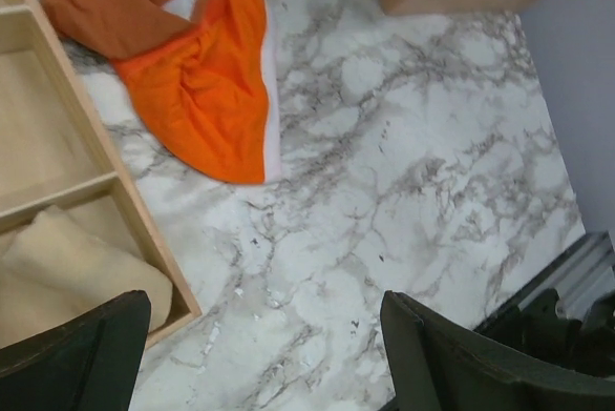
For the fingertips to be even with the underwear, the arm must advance 24.6 cm.
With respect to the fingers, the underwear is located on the left.
